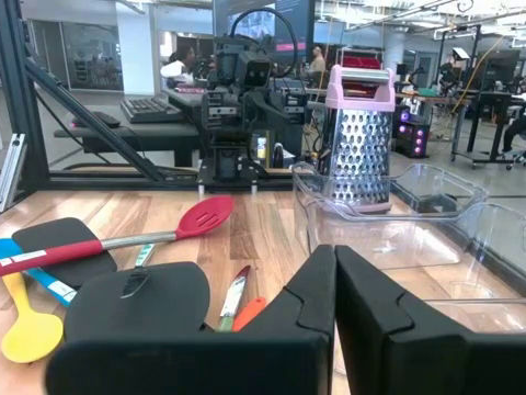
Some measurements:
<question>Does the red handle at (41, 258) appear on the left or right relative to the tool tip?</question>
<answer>That's left.</answer>
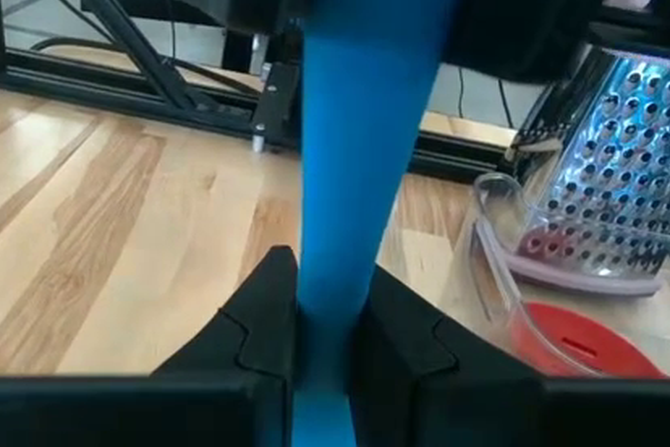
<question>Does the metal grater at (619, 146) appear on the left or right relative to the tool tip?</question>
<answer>That's right.</answer>
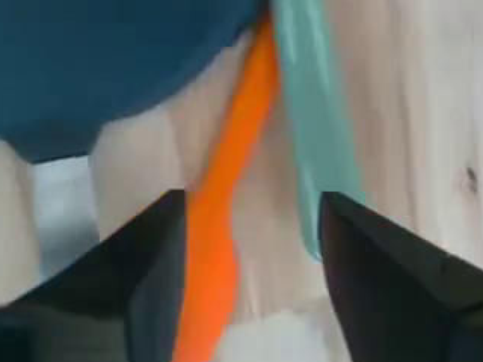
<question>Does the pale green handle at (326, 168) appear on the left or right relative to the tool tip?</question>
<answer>That's right.</answer>
